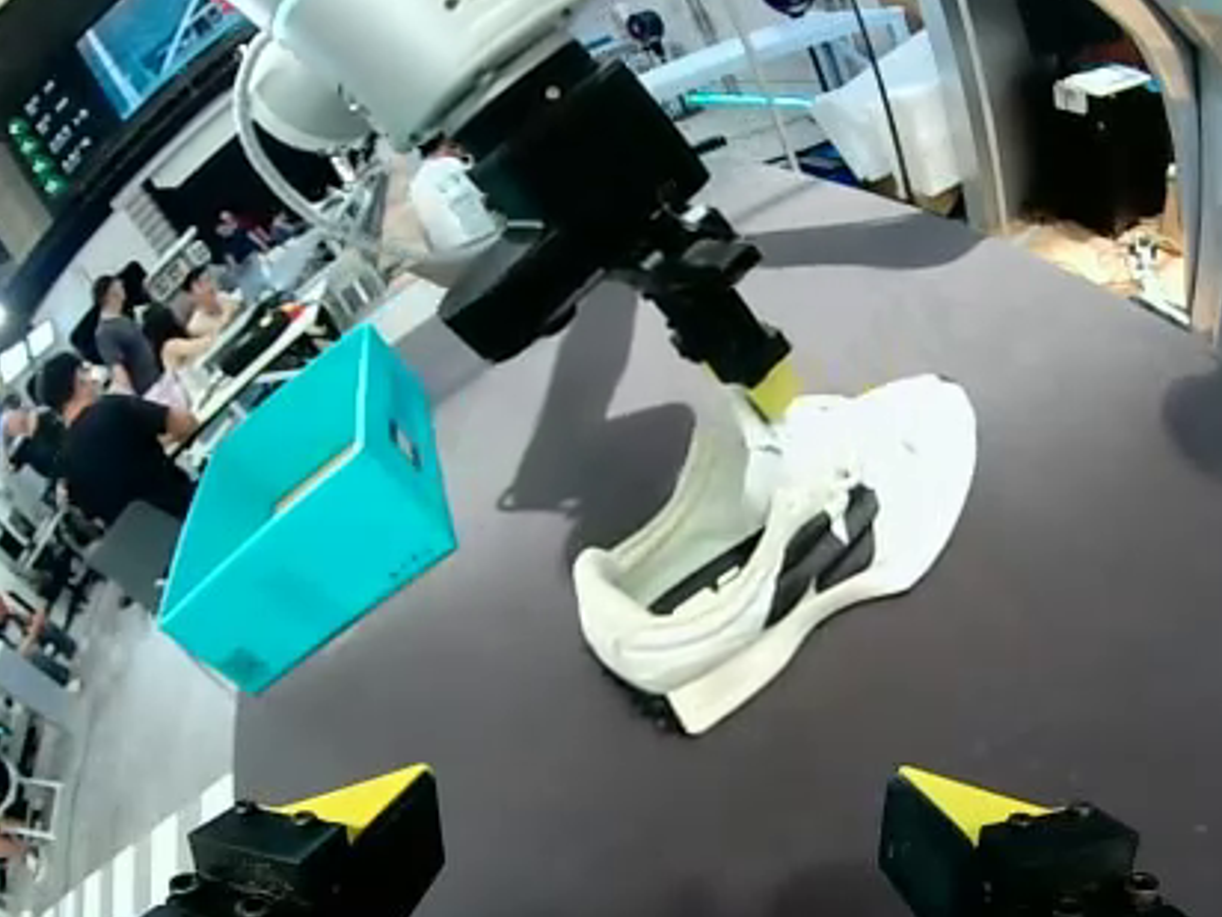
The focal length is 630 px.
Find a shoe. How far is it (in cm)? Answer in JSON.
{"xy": [814, 511], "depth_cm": 32.6}
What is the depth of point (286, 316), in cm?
178.2
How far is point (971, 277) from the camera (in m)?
0.526
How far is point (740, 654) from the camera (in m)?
0.348
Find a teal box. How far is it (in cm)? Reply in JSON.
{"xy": [321, 508], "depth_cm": 47.5}
